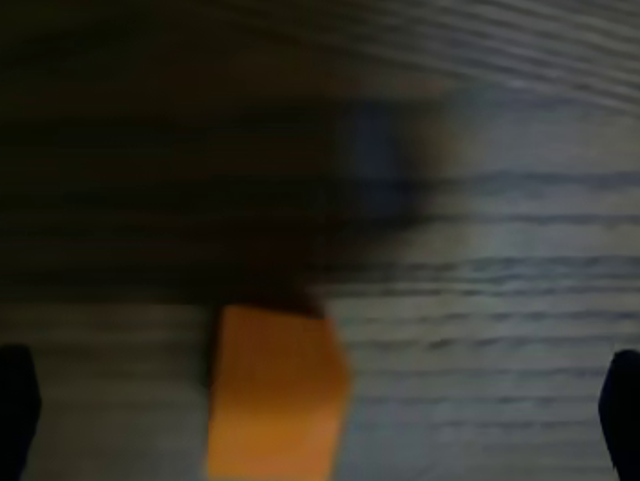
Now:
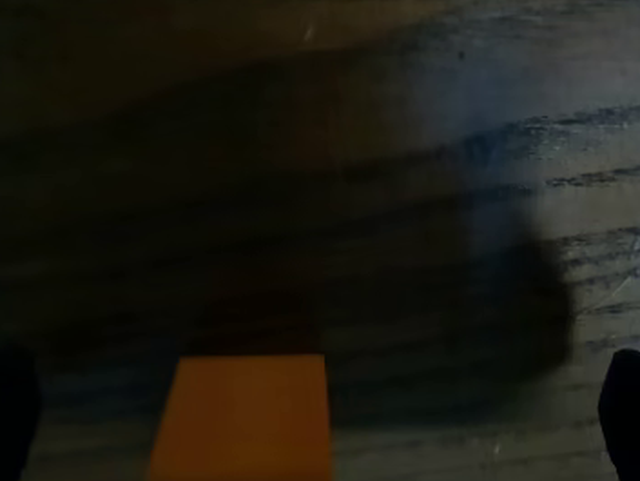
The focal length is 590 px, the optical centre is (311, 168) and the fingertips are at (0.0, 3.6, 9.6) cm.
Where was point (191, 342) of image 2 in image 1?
[236, 292]
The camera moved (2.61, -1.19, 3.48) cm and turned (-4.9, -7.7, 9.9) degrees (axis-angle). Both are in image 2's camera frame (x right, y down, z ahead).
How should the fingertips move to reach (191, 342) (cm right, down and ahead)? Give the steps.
In image 1: (236, 292)
Lens distortion: small
With the camera's turn undone = (236, 292) rotated by (4.9, 7.7, -9.9) degrees = (333, 244)
Parallax in x = 333 - 191 = 142 px
Pixels from centre = 333 - 311 = 22 px
Depth = (focal length * move right - pixels from centre * move ahead) / parallax = (590 * 2.61 - 22 * 3.48) / 142 = (1539.9 - 76.56) / 142 = 1463.34 / 142 = 10.3 cm
Right of the camera = (x - centre x) * depth / focal length = (191 - 311) * 10.3 / 590 = -2.1 cm
Down from the camera = (y - centre y) * depth / focal length = (342 - 168) * 10.3 / 590 = 3.0 cm
Offset = (right, down, depth) - fingertips = (-2.1, 3.0, 10.3) - (0.0, 3.6, 9.6) = (-2.1, -0.6, 0.7) cm
Would closing now pinch that exact spot? maybe
